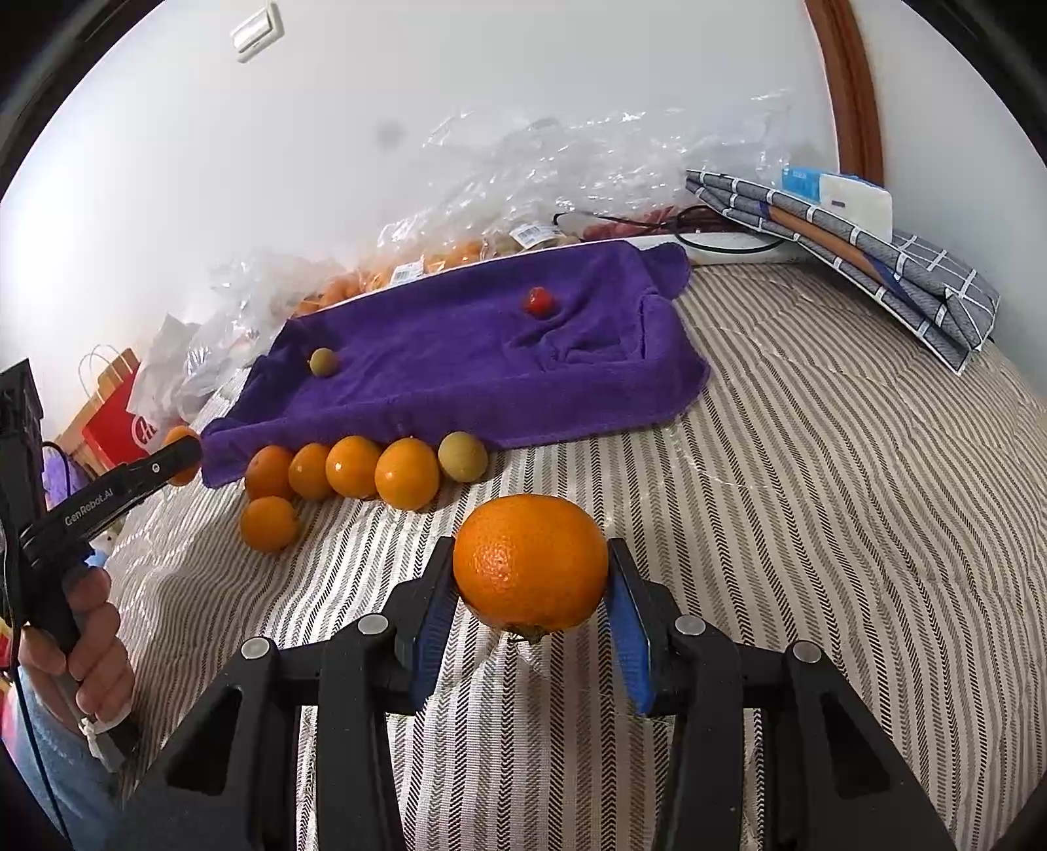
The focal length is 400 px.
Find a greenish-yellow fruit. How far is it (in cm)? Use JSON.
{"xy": [462, 455], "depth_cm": 18.7}
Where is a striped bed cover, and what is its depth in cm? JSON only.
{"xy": [818, 471], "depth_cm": 14.8}
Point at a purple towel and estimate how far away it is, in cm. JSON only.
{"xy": [458, 366], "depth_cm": 27.5}
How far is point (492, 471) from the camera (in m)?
0.20
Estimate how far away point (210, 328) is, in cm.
36.0
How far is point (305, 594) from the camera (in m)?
0.17
